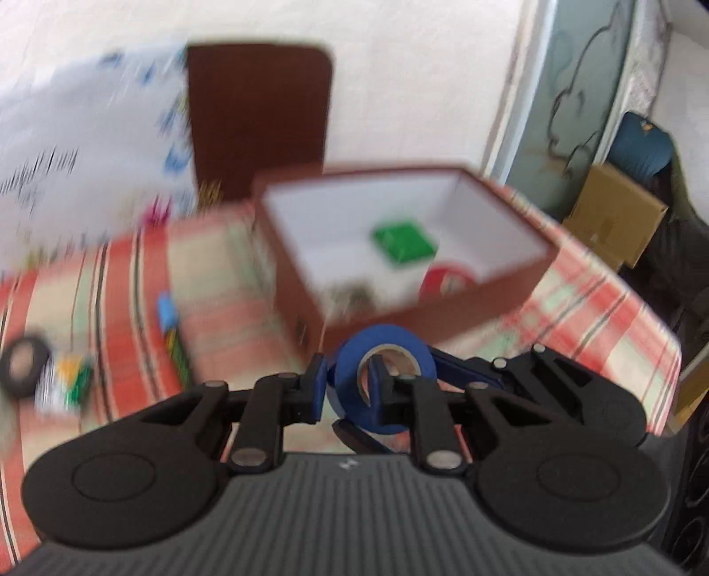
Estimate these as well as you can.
Of the spot at <447, 319> and the spot at <406, 391>, the camera is farther from the spot at <447, 319>.
Relative to the camera, the spot at <75, 328> sits at a depth of 26 cm.
The 3D distance between the spot at <447, 319> and the spot at <406, 391> comes to 19 cm.
The spot at <214, 228> and the spot at <200, 71> are 21 cm apart.
Comparing how far the spot at <200, 71> and the spot at <237, 445> are from the camera, the farther is the spot at <200, 71>.
In camera coordinates, the spot at <214, 228> has a depth of 40 cm.
The spot at <256, 32> has a depth from the camera of 33 cm.
